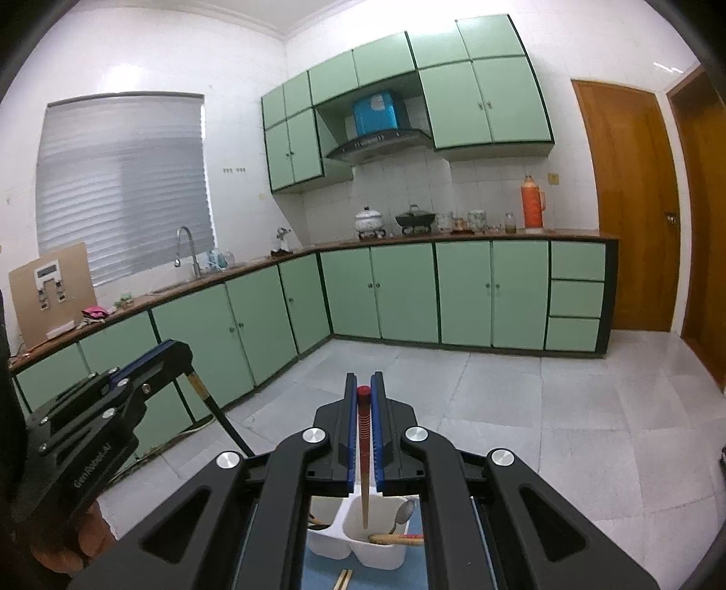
Tell me the distance between the camera and the spot at pixel (226, 257). (Unit: meters) Reply in plain English.

The depth at the spot at pixel (226, 257) is 1.93 m.

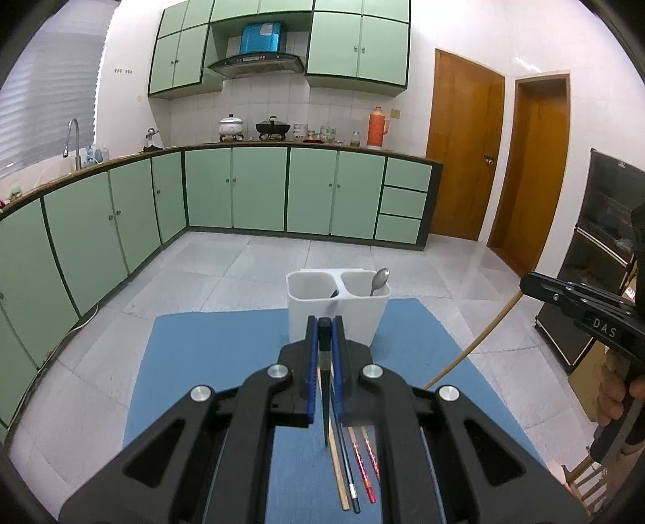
Tell me the distance between the camera and the spot at pixel (322, 295). (Unit: meters) Reply in plain English.

The depth at the spot at pixel (322, 295) is 0.38 m.

